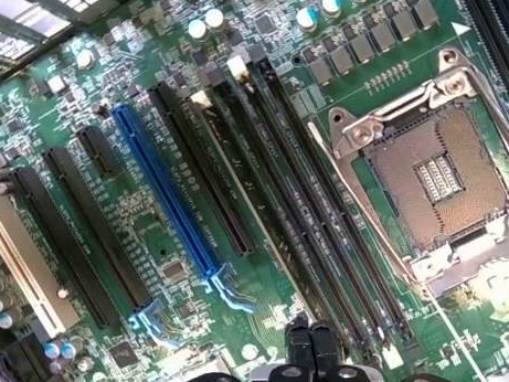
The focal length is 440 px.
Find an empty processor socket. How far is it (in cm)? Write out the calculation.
Location: (436, 181)
Endpoints: (412, 123), (467, 233)
Span in the image = sqrt((467 - 412)^2 + (233 - 123)^2) = 123 px
Physical span: about 5.7 cm
Distance = focal length * physical span / span in the image = 440 * 5.7 / 123 = 20.4 cm
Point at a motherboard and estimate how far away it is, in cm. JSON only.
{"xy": [172, 248], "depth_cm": 21.8}
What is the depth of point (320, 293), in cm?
21.0
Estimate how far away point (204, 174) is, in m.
0.20
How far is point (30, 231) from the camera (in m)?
0.22
